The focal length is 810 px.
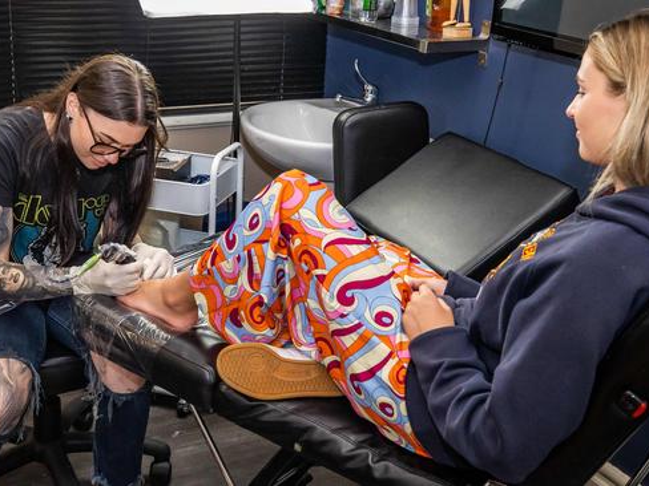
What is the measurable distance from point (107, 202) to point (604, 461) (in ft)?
3.98

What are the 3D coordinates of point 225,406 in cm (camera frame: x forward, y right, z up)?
(134, -16, -27)

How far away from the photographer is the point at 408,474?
1.25 metres

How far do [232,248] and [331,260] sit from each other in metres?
0.19

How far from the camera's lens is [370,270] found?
4.49 ft

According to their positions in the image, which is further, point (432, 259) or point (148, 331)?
point (432, 259)

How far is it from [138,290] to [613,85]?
968 mm

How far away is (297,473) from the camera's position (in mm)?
1798

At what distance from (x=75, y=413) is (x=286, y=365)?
1.04 meters

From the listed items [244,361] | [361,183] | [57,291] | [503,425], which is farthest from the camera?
[361,183]

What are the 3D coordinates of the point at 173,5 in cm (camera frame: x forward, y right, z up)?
(209, -39, 61)

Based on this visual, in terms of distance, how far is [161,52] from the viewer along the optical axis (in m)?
2.65

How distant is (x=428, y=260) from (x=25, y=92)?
1.40 meters

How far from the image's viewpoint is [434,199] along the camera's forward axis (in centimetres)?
198

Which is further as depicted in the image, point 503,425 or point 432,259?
point 432,259

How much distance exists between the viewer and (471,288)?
4.99 ft

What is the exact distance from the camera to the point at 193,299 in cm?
156

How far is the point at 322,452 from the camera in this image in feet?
4.29

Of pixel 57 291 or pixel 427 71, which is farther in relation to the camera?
pixel 427 71

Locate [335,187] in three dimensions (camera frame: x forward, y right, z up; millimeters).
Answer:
(2189, 31, 149)

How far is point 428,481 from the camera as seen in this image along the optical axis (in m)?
1.24

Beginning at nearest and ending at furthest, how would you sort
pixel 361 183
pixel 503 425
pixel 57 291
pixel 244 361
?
pixel 503 425, pixel 244 361, pixel 57 291, pixel 361 183

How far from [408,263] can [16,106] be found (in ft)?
2.88
